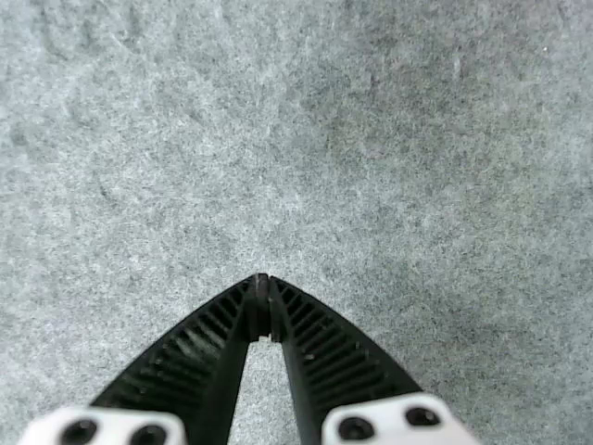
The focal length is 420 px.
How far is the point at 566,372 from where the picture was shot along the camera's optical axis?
189 millimetres

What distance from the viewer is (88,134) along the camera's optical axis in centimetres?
17.9

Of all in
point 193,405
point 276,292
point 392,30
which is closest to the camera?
point 193,405

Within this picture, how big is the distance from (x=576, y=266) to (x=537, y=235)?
23 mm

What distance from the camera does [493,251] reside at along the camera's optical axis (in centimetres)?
18.3

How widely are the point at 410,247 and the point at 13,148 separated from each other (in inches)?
6.91

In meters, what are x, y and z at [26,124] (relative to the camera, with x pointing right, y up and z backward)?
(-0.110, 0.040, -0.179)

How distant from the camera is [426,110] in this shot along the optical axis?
6.86 inches

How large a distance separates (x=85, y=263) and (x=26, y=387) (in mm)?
69

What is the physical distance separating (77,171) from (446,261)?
16.4 cm

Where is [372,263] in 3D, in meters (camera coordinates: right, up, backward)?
(0.038, -0.020, -0.184)

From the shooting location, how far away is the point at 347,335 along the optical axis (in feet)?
0.328

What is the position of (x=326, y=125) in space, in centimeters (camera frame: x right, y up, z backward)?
(1.7, 3.9, -17.6)

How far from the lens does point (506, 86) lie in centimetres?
17.2

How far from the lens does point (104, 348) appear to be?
19.4 cm

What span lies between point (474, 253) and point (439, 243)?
0.62 inches

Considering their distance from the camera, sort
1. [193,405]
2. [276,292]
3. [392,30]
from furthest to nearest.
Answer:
[392,30] → [276,292] → [193,405]

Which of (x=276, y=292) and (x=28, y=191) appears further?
(x=28, y=191)

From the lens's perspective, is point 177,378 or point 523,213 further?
point 523,213

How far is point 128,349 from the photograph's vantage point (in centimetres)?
19.4

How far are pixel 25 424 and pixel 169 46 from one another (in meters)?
0.188

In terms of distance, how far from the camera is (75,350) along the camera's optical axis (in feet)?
0.639
